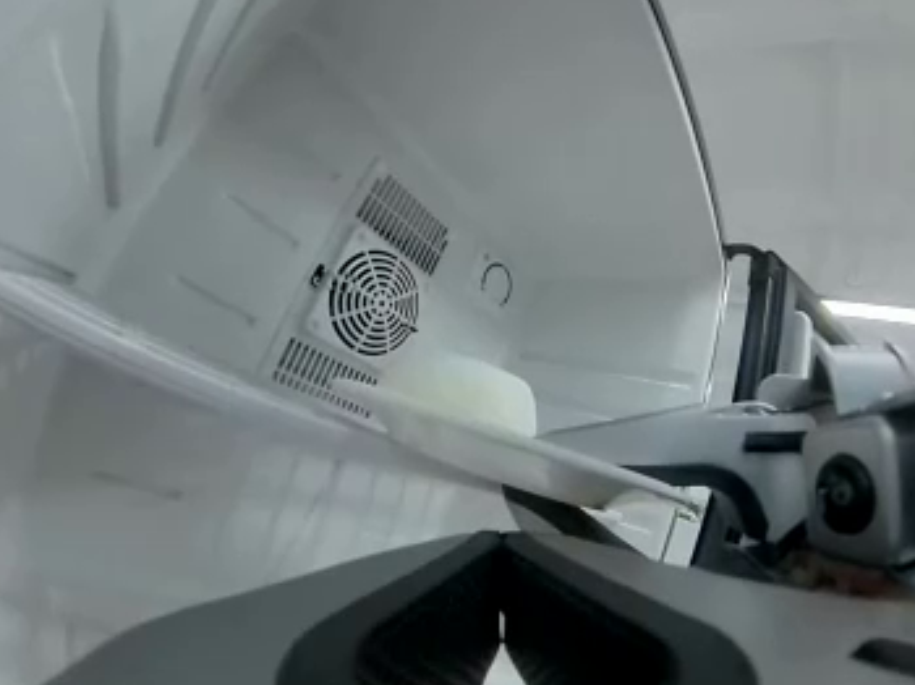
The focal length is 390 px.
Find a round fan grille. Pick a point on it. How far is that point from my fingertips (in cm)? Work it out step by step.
Where the fingertips would meet: at (513, 525), depth ≈ 11.0 cm
Round fan grille: at (372, 291), depth ≈ 29.5 cm
Forward = object depth - fingertip depth = 29.5 - 11.0 = 18.5 cm
Right of the fingertips ≈ -9.5 cm
Down from the fingertips ≈ -9.4 cm
Straight-line distance = sqrt(forward^2 + right^2 + down^2) = sqrt(18.5^2 + (-9.5)^2 + (-9.4)^2) = 22.8 cm
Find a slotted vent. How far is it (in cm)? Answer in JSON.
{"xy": [390, 213], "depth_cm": 30.3}
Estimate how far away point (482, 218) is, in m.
0.37
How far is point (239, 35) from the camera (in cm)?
13.7
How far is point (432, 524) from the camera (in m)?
0.37
